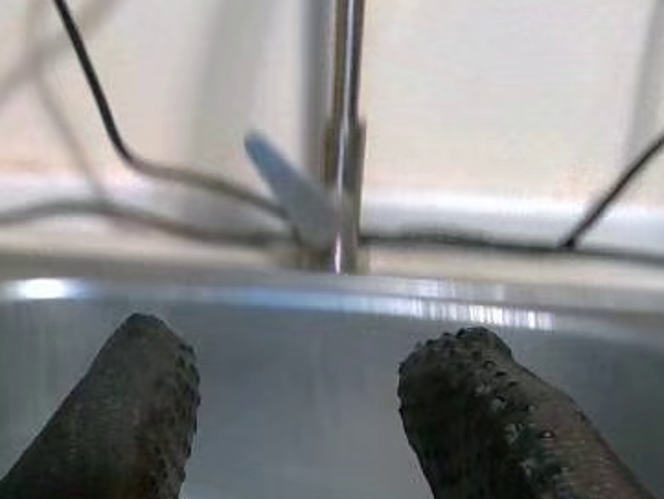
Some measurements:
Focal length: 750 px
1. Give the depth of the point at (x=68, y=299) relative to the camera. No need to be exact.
16 in.
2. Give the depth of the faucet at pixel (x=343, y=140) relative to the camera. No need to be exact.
17 in.
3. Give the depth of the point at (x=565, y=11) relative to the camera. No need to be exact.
18 in.
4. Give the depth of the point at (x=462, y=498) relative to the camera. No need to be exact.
3 in.
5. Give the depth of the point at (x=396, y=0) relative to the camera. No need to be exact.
18 in.
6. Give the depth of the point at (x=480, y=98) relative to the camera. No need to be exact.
18 in.
